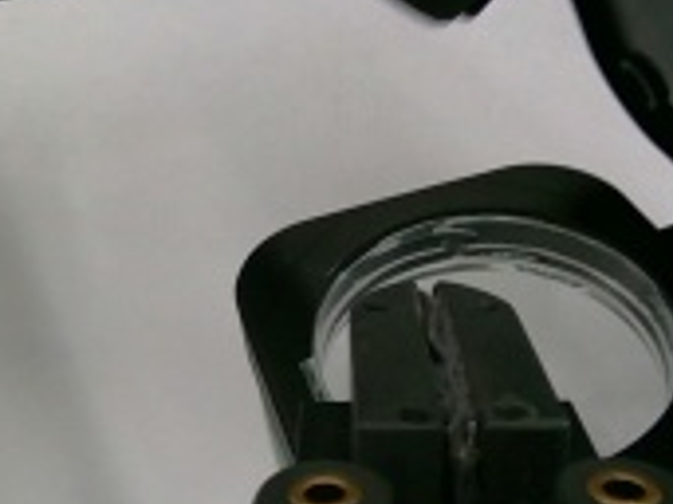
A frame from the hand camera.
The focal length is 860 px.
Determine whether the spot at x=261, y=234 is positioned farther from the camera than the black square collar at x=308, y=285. Yes
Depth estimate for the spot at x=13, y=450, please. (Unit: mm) 223 millimeters
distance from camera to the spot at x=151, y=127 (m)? 0.332 meters
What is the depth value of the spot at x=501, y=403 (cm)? 7.7 centimeters
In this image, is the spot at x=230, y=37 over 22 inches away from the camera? No
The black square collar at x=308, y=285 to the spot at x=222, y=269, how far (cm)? 13.7 centimeters
